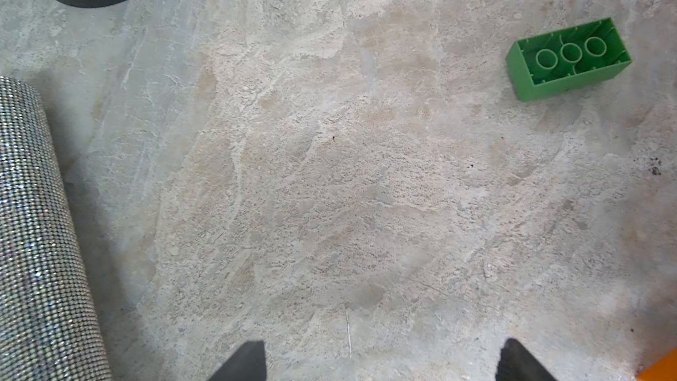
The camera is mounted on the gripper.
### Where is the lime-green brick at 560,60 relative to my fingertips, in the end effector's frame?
109 mm to the right, 49 mm up and 143 mm forward

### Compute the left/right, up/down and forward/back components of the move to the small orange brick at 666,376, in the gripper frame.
139 mm to the right, 71 mm down and 37 mm forward

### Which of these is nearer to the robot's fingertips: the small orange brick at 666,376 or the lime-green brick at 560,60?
small orange brick

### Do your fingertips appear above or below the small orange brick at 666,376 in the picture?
above

